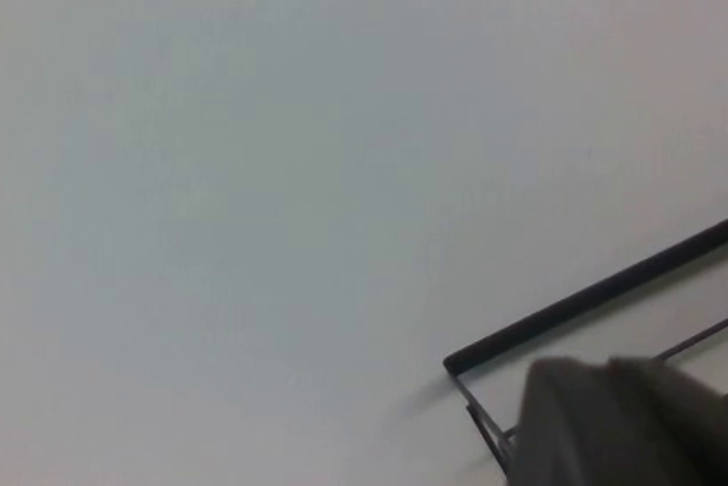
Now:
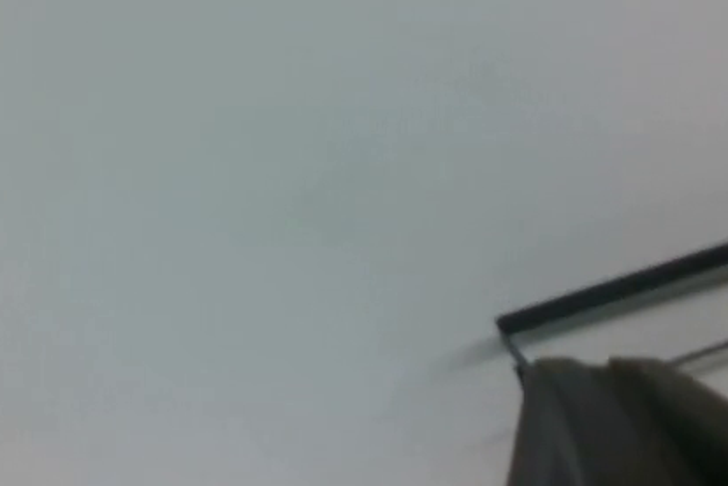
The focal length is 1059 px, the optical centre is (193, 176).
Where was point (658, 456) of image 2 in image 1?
on the gripper
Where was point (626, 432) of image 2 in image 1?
on the gripper
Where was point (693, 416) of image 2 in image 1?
on the gripper
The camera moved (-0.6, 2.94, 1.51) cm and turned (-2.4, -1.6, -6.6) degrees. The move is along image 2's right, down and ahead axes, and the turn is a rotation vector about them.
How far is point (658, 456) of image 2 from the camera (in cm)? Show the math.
In image 1: it moves with the camera, so can't triangulate
Depth ~ 8.8 cm
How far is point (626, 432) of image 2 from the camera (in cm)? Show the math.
In image 1: it moves with the camera, so can't triangulate
Depth ~ 9.2 cm
